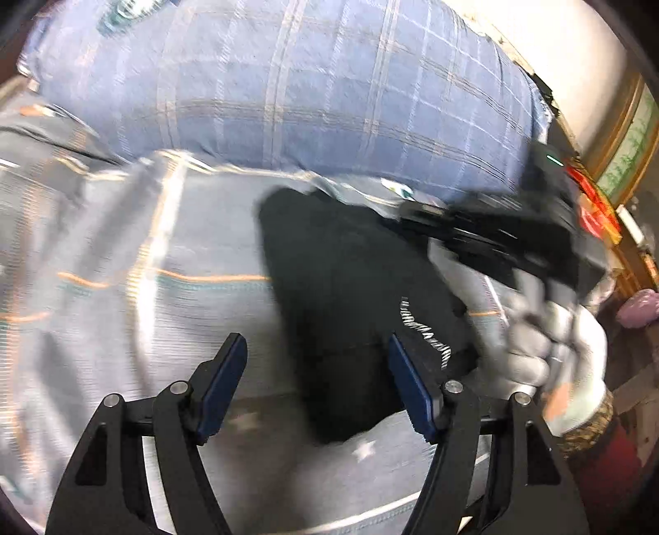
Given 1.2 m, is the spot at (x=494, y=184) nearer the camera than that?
Yes.
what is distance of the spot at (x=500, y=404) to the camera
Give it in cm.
It's 6.2 cm away.
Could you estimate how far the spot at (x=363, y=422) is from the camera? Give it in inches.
Estimated at 4.9 in.
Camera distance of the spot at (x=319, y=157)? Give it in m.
The depth is 0.380 m.
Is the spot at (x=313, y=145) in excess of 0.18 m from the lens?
Yes.
